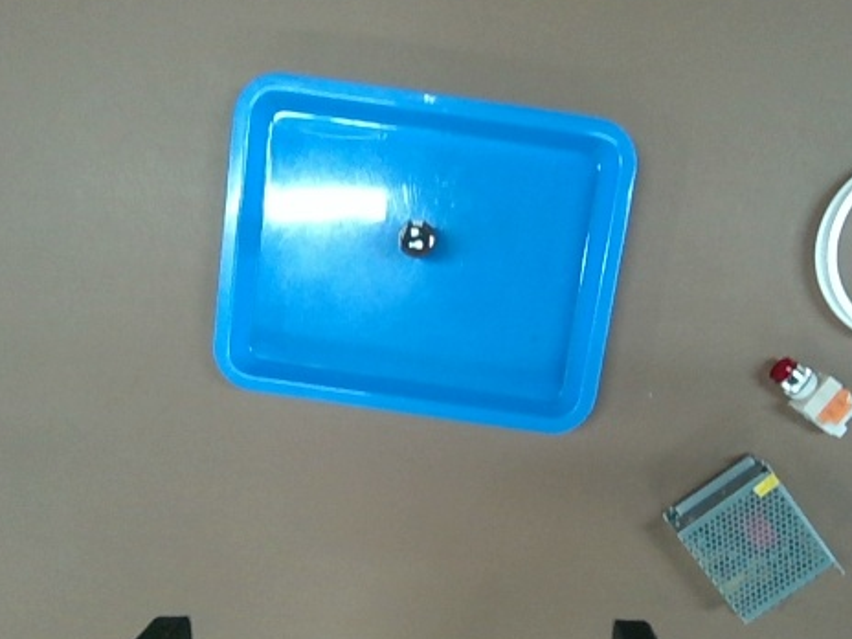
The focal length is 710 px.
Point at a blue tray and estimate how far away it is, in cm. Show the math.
Pixel: (483, 329)
Opposite edges: (224, 225), (616, 281)
Span in the image = √((616 − 224)² + (281 − 225)²) = 396 px
Real span ≈ 33.5 cm
Depth = focal length × real span / span in the image = 710 × 33.5 / 396 = 60.1 cm
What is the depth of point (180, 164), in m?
0.616
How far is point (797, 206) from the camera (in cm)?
61.3
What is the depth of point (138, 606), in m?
0.689
